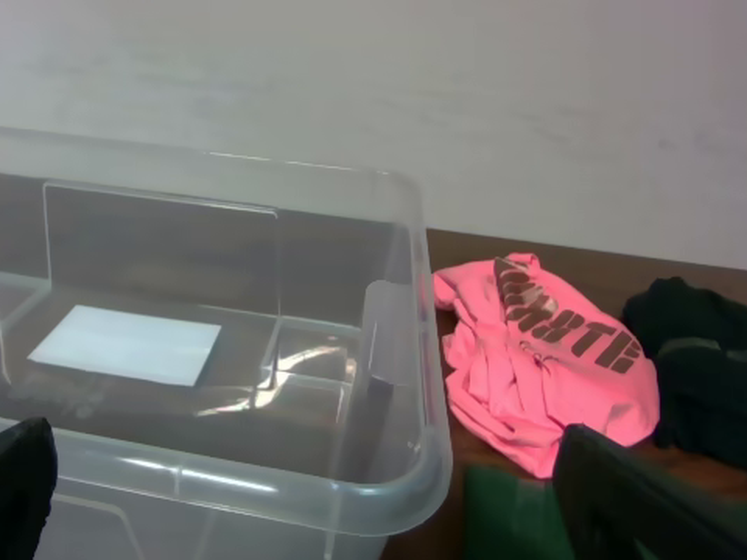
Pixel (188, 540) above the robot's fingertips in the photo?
No

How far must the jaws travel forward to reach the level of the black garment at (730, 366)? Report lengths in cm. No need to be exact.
Around 23cm

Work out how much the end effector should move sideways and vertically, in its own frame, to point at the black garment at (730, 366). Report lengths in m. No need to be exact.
0.30m right, then 0.13m down

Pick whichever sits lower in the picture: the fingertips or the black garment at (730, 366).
The fingertips

